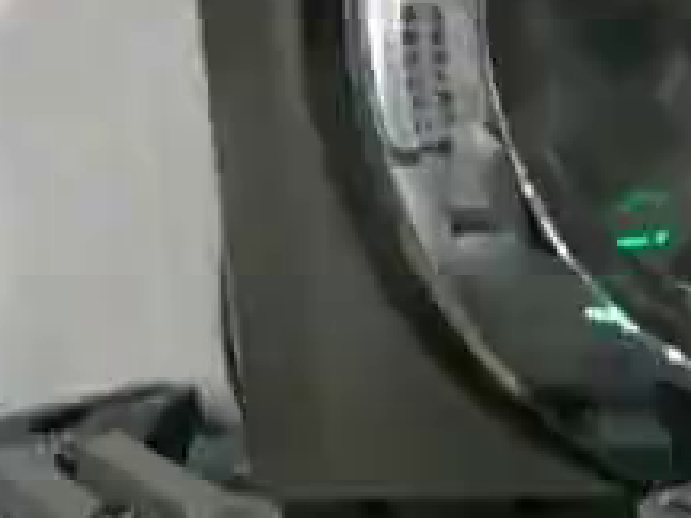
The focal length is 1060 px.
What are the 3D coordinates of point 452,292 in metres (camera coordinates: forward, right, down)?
(0.537, 0.055, 0.016)

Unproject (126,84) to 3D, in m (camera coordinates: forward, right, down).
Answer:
(1.280, -0.264, -0.213)

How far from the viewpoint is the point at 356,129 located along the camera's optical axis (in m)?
0.539

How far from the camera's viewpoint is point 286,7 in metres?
0.530

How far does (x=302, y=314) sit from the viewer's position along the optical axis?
55.8 cm

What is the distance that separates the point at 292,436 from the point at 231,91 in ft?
0.603

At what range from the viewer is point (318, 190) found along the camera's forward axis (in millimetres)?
545

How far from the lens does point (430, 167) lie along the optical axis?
530 millimetres

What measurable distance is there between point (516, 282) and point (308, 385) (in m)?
0.121

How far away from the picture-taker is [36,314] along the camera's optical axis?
1.313 m

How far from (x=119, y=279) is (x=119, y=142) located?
0.168m

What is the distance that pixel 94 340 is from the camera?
1318 mm

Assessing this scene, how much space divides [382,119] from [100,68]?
82.7 cm

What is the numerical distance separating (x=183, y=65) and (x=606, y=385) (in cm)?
85.8

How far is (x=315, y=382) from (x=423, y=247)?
0.093 m

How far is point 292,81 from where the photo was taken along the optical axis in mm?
535

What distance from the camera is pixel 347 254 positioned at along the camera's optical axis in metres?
0.553

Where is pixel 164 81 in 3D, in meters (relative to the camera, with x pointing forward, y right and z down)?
(1.282, -0.218, -0.218)
